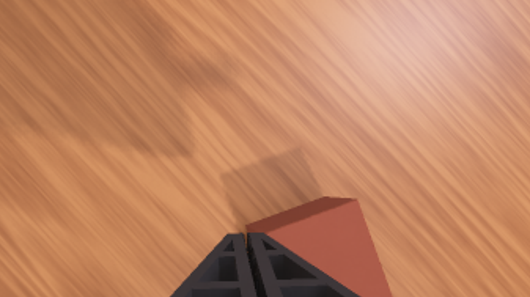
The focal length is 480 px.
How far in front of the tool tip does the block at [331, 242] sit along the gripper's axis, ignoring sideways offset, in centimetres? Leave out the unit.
2

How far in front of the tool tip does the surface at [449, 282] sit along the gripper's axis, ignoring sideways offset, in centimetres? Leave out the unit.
6

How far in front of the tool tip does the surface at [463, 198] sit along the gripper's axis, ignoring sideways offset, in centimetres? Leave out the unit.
7

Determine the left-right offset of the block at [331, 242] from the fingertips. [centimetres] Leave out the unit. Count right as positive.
3

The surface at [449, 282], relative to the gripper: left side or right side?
right

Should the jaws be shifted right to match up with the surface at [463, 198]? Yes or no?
Yes.

